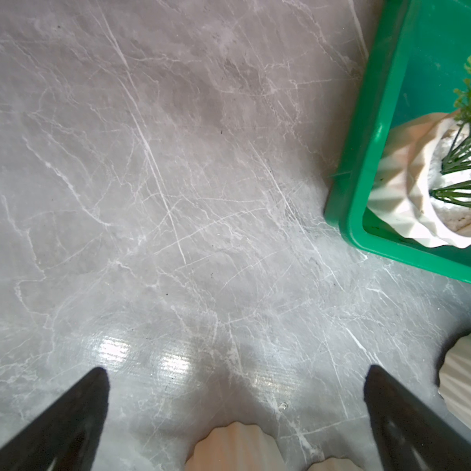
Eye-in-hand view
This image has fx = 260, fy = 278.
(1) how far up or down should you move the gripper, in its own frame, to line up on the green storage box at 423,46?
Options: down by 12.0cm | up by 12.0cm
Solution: up by 12.0cm
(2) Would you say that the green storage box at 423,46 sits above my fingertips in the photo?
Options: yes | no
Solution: yes
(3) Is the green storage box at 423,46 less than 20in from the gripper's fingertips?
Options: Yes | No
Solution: Yes
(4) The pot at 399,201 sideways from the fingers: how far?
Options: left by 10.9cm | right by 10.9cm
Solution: right by 10.9cm
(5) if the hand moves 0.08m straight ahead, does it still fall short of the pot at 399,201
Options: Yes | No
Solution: Yes
